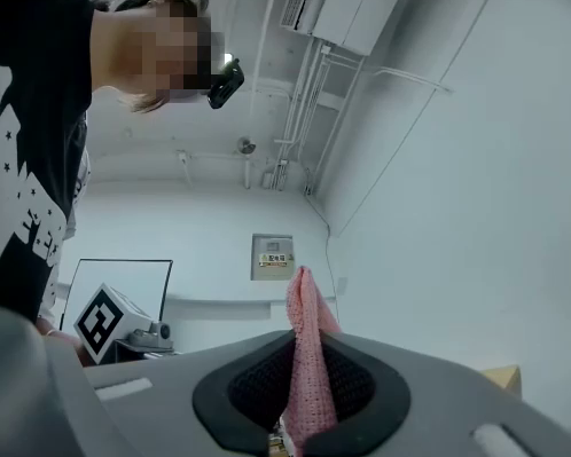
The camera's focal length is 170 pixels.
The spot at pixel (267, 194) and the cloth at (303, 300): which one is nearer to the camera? cloth at (303, 300)
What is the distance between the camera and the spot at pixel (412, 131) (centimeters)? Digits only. 91.4
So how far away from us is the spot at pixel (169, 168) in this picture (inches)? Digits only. 82.5
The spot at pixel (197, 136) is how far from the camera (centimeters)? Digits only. 185.0
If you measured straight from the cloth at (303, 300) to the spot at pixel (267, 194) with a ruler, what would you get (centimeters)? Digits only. 236.2
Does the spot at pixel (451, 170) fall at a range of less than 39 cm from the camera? no
